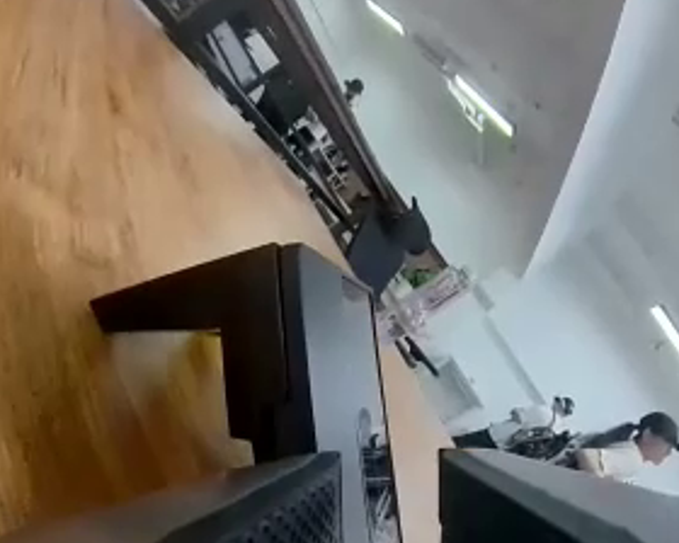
### What is the depth value of the spot at (x=115, y=359)? Tell me briefly.
The camera is 0.15 m from the spot at (x=115, y=359).

### What is the depth value of the spot at (x=597, y=311)? Tell me briefly.
The camera is 4.22 m from the spot at (x=597, y=311).

### What is the depth value of the spot at (x=670, y=127)? Tell me briefly.
The camera is 2.20 m from the spot at (x=670, y=127).

### What is the depth value of the spot at (x=515, y=321)? Tell me briefly.
The camera is 4.60 m from the spot at (x=515, y=321).

### What is the depth value of the spot at (x=554, y=44)? Tell me briefly.
The camera is 2.91 m from the spot at (x=554, y=44).

### What is the depth value of the spot at (x=592, y=258)? Tell me briefly.
The camera is 4.39 m from the spot at (x=592, y=258).

### Between the spot at (x=554, y=44) and the spot at (x=597, y=311), what's the distance? Tell me briefly.
Around 3.45 m.

